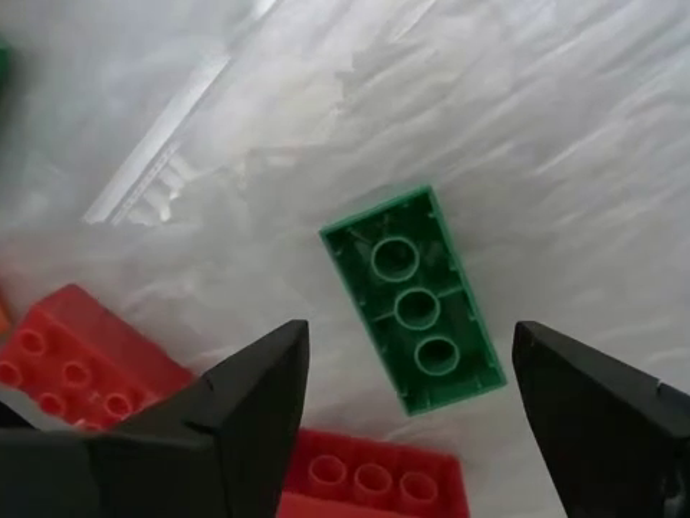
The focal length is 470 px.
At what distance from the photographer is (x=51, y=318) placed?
5.85 inches

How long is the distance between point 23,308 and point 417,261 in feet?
0.47

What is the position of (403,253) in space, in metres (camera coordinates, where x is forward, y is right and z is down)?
(0.135, 0.017, -0.001)

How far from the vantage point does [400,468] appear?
17.1 centimetres

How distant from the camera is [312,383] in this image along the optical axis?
0.17m

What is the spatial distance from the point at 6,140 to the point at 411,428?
17.0 centimetres

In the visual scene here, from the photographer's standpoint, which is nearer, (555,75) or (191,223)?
(555,75)

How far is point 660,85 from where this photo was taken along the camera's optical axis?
0.13 m

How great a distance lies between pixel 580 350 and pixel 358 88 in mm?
93

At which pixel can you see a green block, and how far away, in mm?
(416, 304), 138 mm

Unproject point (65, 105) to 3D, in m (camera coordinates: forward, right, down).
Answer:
(0.145, -0.086, -0.047)

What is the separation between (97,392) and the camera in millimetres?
153

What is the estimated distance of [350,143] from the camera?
14.1 centimetres

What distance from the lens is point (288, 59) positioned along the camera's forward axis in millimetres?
135

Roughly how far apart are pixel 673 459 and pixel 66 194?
0.563 ft

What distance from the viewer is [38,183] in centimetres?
15.4

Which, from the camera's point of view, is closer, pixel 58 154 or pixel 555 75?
pixel 555 75

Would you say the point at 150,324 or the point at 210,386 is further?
the point at 150,324
